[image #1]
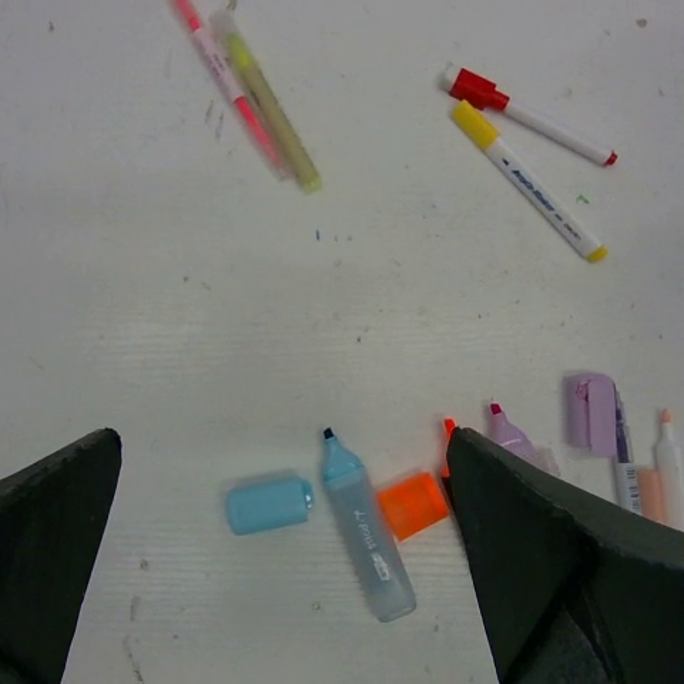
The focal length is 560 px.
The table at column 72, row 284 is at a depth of 30.3 cm.
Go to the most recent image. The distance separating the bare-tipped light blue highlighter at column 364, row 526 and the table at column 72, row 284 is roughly 20.4 cm.
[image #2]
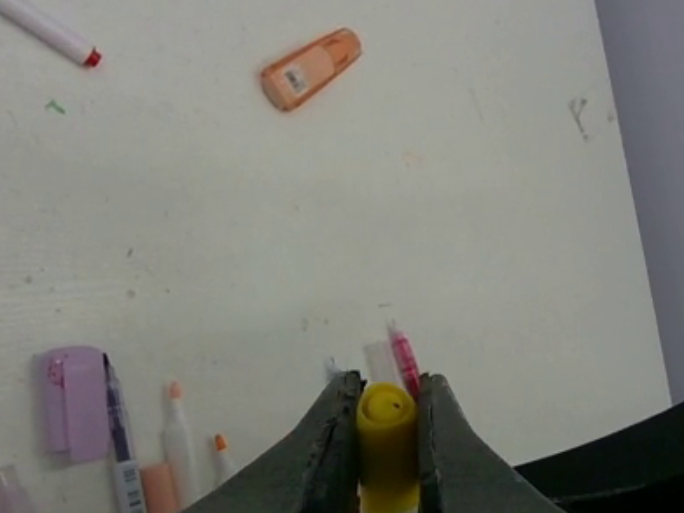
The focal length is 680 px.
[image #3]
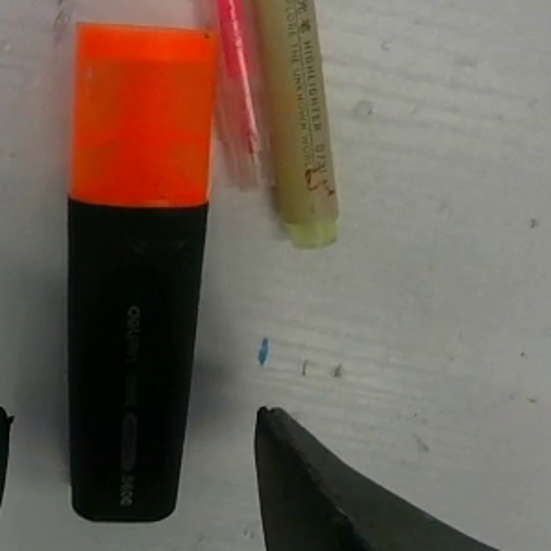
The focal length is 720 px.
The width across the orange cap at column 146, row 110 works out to 2.7 cm.
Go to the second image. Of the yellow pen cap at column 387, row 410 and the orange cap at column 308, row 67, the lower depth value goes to the yellow pen cap.
